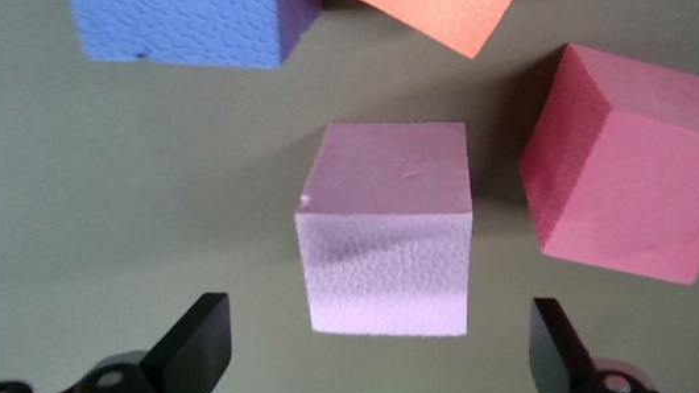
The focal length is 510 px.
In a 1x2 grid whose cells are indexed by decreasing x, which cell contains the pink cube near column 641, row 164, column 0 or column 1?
column 0

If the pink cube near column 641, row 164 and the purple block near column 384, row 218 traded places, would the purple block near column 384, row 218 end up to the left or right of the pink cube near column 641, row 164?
right

